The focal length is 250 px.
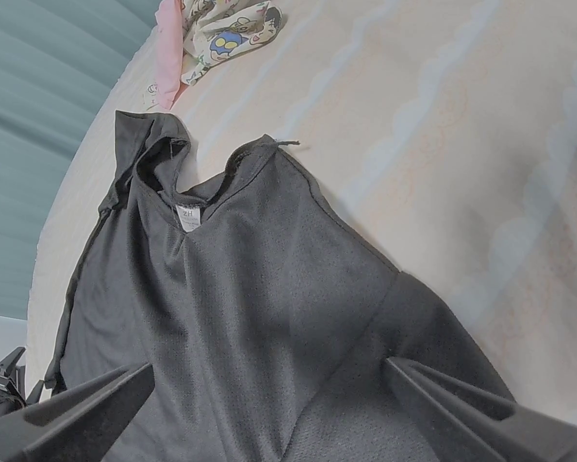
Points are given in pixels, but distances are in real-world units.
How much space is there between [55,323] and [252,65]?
621 millimetres

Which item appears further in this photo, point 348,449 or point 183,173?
point 183,173

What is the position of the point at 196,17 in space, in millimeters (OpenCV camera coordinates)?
(-109, -272, 248)

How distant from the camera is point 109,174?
39.5 centimetres

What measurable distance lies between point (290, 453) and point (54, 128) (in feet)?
5.77

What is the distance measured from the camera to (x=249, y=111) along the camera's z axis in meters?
0.21

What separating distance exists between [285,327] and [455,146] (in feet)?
0.40

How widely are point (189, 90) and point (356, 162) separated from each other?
278 mm

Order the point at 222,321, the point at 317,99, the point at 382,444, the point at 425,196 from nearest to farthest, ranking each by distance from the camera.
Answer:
the point at 382,444
the point at 425,196
the point at 222,321
the point at 317,99

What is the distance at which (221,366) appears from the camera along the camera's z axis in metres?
0.13

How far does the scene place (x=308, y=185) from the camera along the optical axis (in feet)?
0.46

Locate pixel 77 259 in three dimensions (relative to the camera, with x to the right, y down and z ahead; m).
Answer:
(-0.403, 0.053, 0.381)

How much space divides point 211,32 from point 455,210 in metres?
0.32

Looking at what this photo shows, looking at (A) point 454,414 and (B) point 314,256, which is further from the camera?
(B) point 314,256

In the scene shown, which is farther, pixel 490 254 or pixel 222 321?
pixel 222 321

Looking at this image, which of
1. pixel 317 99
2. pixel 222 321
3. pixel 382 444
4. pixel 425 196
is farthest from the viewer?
pixel 317 99

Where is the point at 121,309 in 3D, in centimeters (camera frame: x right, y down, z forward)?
(-17.4, 8.2, 22.1)

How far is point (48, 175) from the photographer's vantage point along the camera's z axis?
112.9 cm

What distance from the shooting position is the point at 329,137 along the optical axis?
0.15 meters

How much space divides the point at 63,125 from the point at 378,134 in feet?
5.58

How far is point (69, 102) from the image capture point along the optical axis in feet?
3.26

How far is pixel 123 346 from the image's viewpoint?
0.664ft

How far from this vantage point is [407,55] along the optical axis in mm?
136
